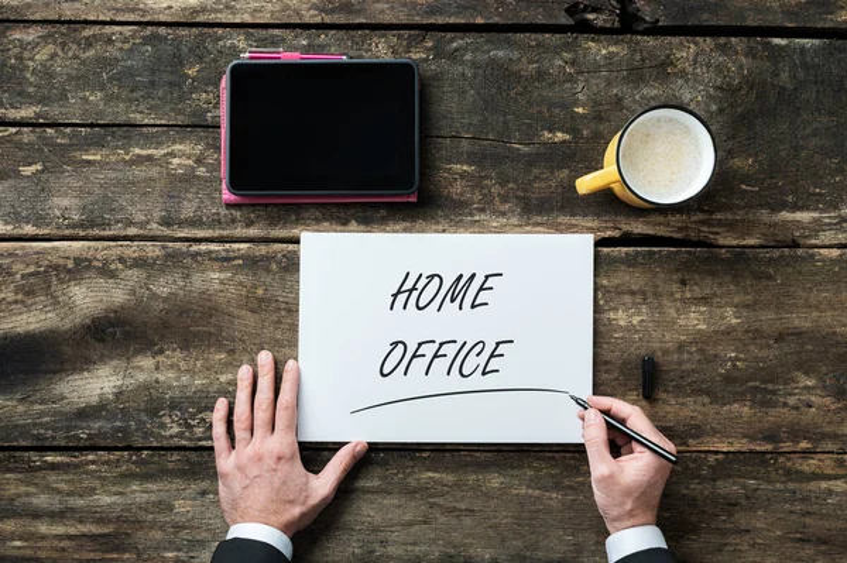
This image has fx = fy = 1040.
Work out how far the surface at (483,470) is from the camera's viewpoint. Report lengths in cm. Roughly is fine.
Around 105 cm.
Please give distance of the white paper sheet at (484,318) from the yellow mug at (657,160). Report lengths in cm. Roughly is fine.
Around 23 cm.
What's the as-the-crow-flies distance from the digital tablet at (322,127) to the surface at (249,27)? Report lengths in cm. Roughly is fine.
About 14 cm apart.
Report the depth value at the yellow mug at (657,160). Report lengths in cm. Roughly is fine.
Looks like 100 cm.
I'd like the distance from the camera to the pink tablet case at (287,199). Report lengths in cm. Roughly is fine.
About 104 cm from the camera.
I want to know how far the digital tablet at (322,127) is from the camera. Report lengths in cm. Roughly is fine.
Approximately 102 cm.
